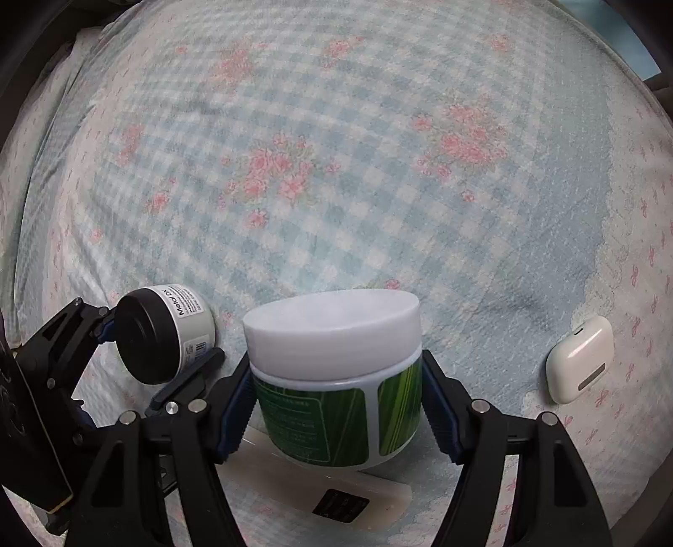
Where along the depth axis is the white lid near (334,351), counting from the camera in centimetres? A rough figure will do. Return JSON.
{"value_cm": 7}
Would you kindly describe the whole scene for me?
A black gripper is around a tub with a green label, above a patterned cloth with checks and flowers. A small container with a black lid is on the left, and a small, rounded white case is on the right. A pale, flat object with a dark rectangular patch lies partly behind the tub.
Judge whether the spot near (324,501) lies more than 10 cm away from the camera. Return JSON.
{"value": true}
need distance the spot near (324,501) to the white lid near (334,351)
Measure in centimetres. A rough figure will do. Return JSON.
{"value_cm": 14}
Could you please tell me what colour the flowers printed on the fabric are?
The flowers printed on the fabric are pink.
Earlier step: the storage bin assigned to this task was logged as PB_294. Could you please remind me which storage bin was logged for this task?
Storage bin PB_294
Tell me the distance between the spot at pixel (373,247) and the spot at pixel (362,330). Measure in centimetres. A rough figure will do. Return JSON.
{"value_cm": 6}
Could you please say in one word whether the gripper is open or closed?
Open
